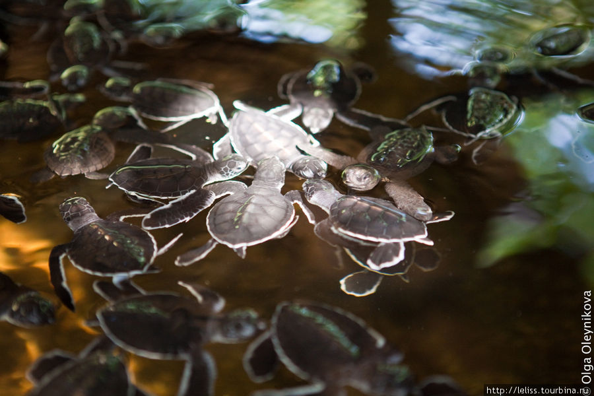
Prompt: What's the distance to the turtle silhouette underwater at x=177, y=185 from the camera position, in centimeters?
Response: 31.4 centimeters

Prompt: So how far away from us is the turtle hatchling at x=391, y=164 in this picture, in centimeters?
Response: 32.8 centimeters

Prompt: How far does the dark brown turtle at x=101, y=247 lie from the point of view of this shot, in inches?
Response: 11.4 inches

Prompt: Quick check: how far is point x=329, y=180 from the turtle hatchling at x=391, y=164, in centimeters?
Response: 3.4 centimeters

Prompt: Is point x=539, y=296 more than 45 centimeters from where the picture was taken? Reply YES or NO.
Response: NO

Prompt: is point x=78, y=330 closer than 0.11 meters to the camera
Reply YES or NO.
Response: NO

